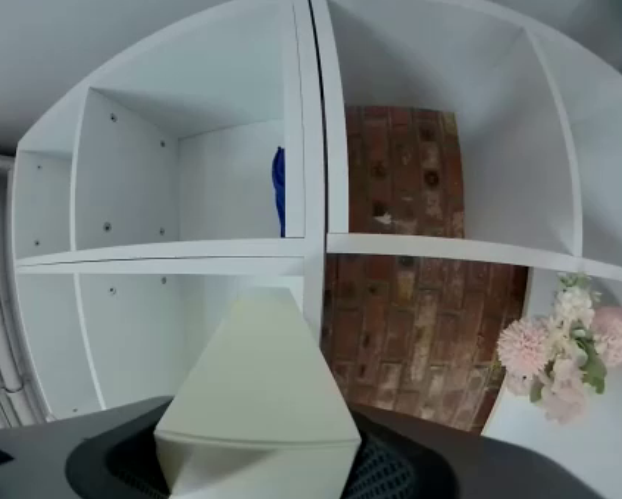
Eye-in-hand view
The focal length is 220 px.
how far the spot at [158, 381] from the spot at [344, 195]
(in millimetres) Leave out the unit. 470
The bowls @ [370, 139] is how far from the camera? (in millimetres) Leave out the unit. No bowls visible
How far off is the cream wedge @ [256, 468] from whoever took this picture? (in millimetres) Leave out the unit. 45
